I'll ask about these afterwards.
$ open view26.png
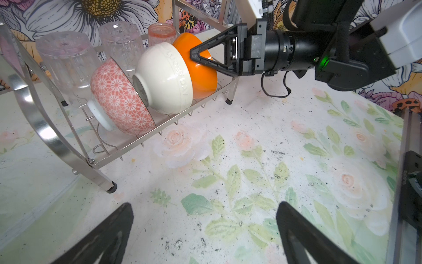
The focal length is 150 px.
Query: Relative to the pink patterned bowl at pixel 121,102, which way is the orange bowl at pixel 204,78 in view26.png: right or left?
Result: right
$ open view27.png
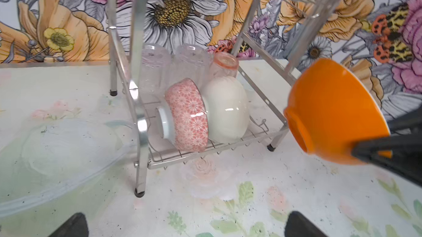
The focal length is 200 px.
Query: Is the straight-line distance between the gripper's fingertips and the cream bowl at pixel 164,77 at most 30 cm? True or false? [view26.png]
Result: true
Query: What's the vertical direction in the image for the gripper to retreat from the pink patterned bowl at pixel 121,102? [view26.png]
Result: down
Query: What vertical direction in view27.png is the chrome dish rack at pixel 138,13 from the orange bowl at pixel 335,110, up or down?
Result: up
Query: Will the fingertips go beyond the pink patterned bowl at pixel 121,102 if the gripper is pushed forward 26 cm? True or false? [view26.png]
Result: true
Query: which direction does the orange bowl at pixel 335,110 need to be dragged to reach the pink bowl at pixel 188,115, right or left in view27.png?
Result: left
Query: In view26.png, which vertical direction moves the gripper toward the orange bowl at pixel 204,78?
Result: up
